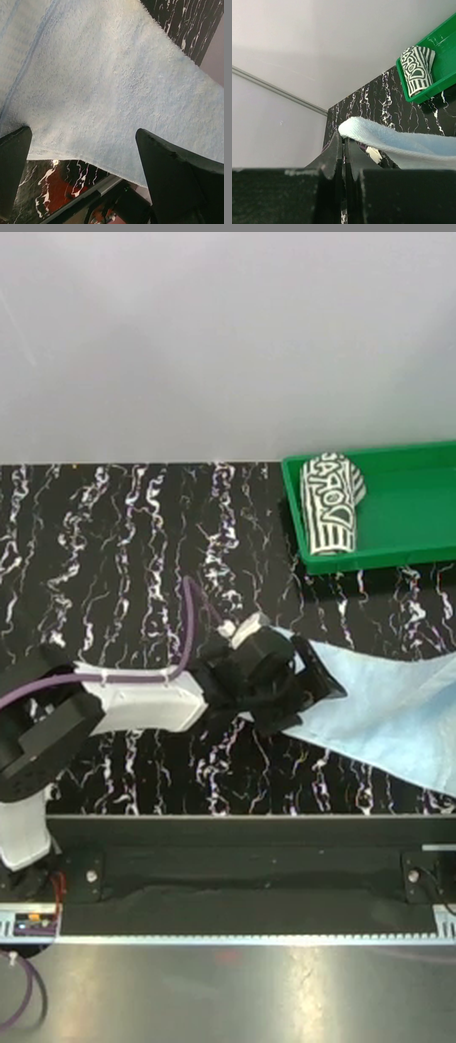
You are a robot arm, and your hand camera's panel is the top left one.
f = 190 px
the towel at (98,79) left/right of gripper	right
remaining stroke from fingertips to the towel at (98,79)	6.2 centimetres
